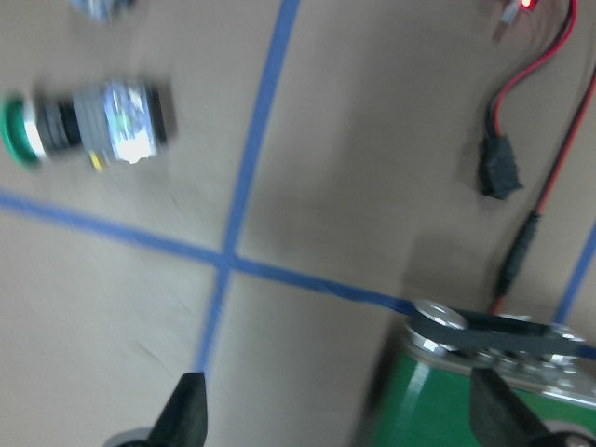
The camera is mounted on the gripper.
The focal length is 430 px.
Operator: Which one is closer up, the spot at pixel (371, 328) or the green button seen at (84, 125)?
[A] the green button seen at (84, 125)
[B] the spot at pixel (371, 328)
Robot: [A] the green button seen at (84, 125)
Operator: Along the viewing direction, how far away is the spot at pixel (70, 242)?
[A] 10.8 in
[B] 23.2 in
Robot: [A] 10.8 in
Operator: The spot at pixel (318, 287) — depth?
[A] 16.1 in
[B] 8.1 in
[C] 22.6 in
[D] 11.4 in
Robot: [D] 11.4 in
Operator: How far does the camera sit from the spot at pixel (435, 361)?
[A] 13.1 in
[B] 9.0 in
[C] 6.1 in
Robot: [B] 9.0 in
